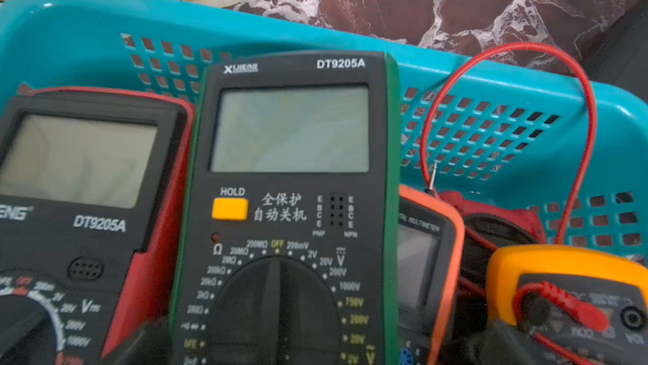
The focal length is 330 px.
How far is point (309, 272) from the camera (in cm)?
10.5
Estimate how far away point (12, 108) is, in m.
0.143
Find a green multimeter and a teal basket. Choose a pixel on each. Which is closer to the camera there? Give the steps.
Green multimeter: pixel (283, 310), depth: about 10.3 cm
Teal basket: pixel (73, 34), depth: about 17.2 cm
Comparison: 10.3 < 17.2
Answer: green multimeter
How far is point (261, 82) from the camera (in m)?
0.132
